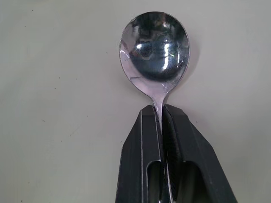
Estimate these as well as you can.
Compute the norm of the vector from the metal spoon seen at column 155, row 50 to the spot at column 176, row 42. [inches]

0.5 in

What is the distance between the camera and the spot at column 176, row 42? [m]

0.100 m

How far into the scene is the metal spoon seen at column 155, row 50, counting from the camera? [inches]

4.0 in

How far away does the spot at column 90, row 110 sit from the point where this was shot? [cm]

11.2 cm

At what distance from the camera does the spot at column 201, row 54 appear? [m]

0.112 m

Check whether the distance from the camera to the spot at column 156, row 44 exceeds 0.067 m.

Yes

